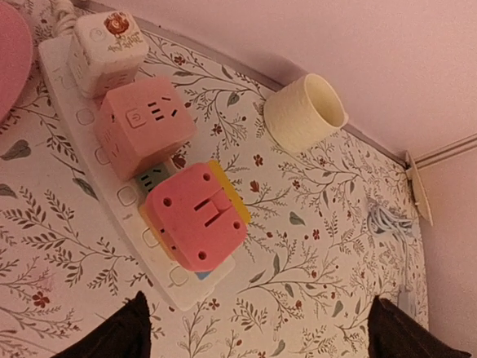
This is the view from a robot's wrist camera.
Considering the cream mug and the pink cube plug, which is farther from the gripper's fingertip position?
=> the cream mug
Given that the long white socket strip won't move, must the cream mug go left or right to reach it?
=> left
Does moving the cream mug to where the long white socket strip is mean moving it farther from the camera or closer to the camera?
=> closer
Which is it in the photo: is the pink cube plug up or down from the long white socket strip?
=> up
